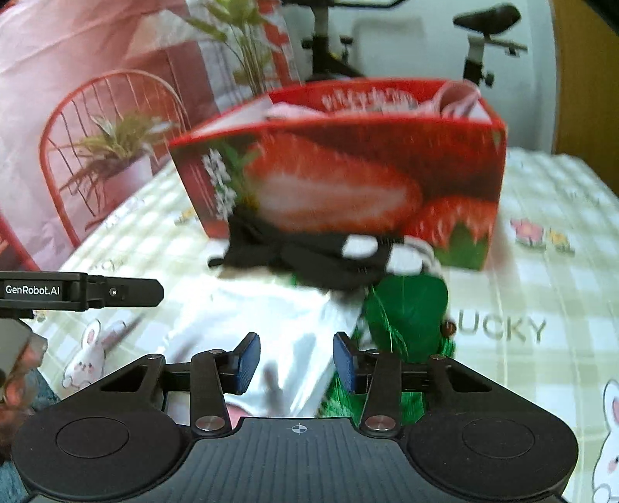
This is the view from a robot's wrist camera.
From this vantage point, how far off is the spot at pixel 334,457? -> Looks like 46 mm.
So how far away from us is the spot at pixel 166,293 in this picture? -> 287 mm, roughly.
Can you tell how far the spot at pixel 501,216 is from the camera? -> I'd say 257 mm.
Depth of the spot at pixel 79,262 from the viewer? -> 401 mm.
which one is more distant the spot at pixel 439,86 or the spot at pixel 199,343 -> That's the spot at pixel 439,86.
